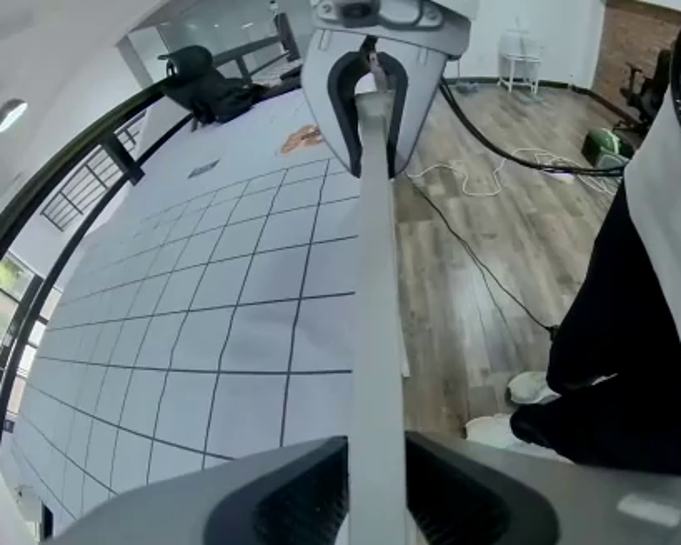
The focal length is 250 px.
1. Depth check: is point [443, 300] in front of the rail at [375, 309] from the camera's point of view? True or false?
False.
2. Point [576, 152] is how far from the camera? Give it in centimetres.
Roughly 143.9 centimetres from the viewpoint.
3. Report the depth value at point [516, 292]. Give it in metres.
Somewhere near 0.932 metres.
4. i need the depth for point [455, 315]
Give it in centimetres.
Somewhere near 95.9 centimetres.
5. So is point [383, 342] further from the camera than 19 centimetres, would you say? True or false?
False.
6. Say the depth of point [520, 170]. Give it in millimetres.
About 1422 millimetres from the camera.
